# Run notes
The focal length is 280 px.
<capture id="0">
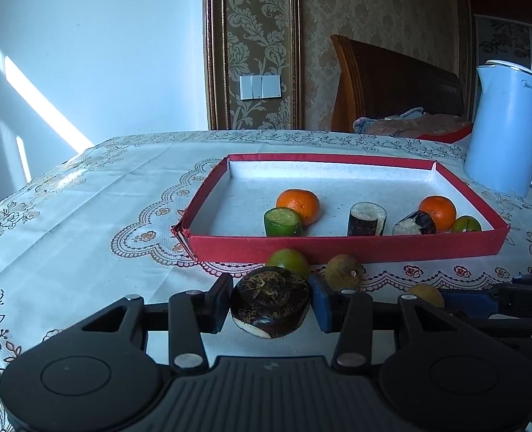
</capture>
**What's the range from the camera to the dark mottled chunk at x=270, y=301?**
131 millimeters.

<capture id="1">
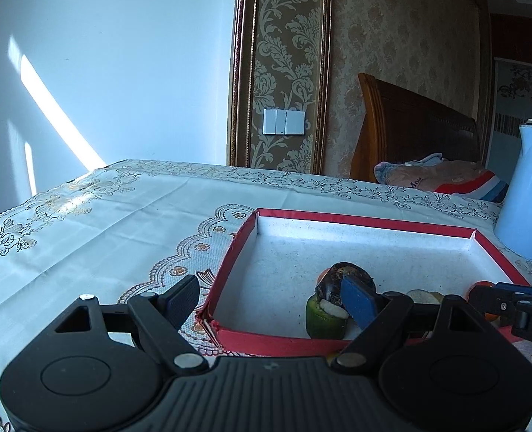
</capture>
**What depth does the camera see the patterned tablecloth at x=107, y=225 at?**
344 millimeters.

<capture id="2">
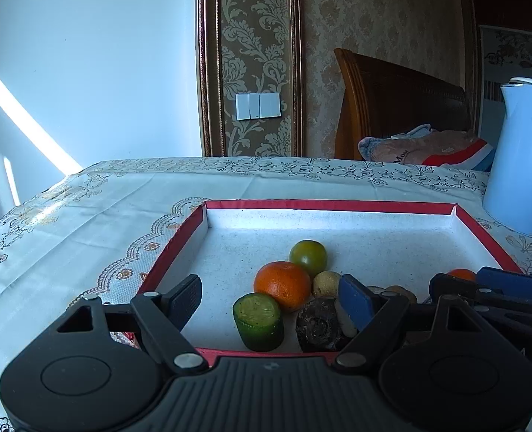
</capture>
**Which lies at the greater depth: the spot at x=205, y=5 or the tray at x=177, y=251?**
The spot at x=205, y=5.

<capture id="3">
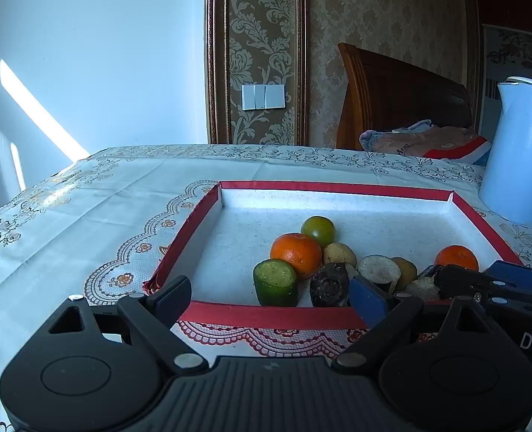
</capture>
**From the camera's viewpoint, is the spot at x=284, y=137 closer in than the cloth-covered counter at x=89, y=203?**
No.

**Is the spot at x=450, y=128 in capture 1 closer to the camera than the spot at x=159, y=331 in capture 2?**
No.

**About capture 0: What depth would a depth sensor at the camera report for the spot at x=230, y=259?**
226 millimeters.

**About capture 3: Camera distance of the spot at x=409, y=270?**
197 millimeters.

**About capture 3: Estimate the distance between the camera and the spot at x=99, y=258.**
253 millimeters.

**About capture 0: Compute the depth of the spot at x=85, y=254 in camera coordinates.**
239 millimeters.

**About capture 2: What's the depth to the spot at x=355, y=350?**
63 millimeters.

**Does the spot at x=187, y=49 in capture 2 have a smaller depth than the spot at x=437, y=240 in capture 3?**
No.

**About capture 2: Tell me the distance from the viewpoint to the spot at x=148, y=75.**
734 millimeters.

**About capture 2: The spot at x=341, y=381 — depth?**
52 millimeters.

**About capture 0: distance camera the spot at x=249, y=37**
849 millimeters.

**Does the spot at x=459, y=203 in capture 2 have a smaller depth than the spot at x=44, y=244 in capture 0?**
No.

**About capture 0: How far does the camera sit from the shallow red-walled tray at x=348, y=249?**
213 millimeters.

